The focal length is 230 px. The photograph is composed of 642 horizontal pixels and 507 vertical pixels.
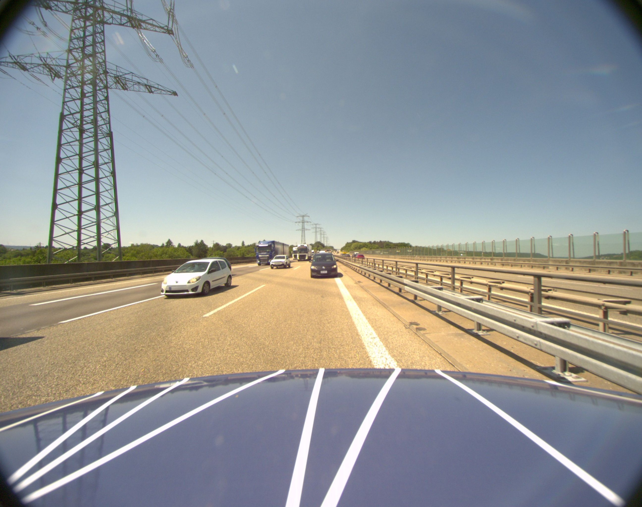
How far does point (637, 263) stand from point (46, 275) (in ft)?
134

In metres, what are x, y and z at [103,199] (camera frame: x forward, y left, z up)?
(38.98, 37.87, 9.77)

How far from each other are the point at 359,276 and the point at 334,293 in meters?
5.81

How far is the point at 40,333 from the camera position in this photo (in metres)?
5.42

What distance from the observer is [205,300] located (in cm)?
873

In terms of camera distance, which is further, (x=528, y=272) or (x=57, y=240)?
(x=57, y=240)

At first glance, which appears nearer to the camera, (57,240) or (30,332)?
(30,332)

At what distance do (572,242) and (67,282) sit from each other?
136 feet

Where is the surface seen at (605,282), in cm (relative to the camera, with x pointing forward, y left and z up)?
(1404, -1766, -167)

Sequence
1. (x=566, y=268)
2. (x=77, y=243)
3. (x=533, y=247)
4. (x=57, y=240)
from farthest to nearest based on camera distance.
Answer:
(x=77, y=243), (x=57, y=240), (x=533, y=247), (x=566, y=268)

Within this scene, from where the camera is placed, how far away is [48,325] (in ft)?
19.7

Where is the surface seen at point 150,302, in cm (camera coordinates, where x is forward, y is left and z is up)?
(876, 667, -179)

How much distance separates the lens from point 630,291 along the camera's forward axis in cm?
1067

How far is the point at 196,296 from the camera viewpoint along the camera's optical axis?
869 centimetres

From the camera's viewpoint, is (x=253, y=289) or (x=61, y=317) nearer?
(x=61, y=317)

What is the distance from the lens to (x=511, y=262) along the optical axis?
27492mm

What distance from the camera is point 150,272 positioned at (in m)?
21.5

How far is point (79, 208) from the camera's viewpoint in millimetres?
41162

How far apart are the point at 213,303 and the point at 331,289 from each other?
498 centimetres

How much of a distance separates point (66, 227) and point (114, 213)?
7.53 metres

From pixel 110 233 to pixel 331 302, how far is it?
166 feet

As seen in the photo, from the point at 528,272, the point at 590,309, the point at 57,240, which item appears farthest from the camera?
the point at 57,240

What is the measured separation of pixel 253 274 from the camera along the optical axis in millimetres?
19413
